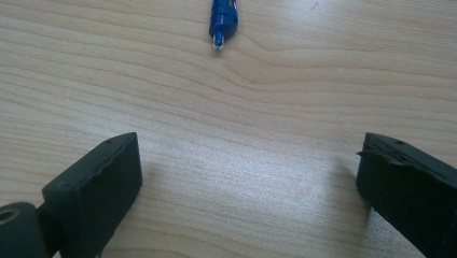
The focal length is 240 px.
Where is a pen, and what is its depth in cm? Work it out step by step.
Pixel: (223, 19)
Edges: (210, 23), (237, 26)
Apparent size = sqrt((237 - 210)**2 + (26 - 23)**2) = 27 px
Real size ~ 1.5 cm
Distance from the camera = focal length * real size / apparent size = 240 * 1.5 / 27 = 13.3 cm
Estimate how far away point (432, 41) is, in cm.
13.7
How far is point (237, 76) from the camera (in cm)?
12.5
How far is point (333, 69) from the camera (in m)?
0.127
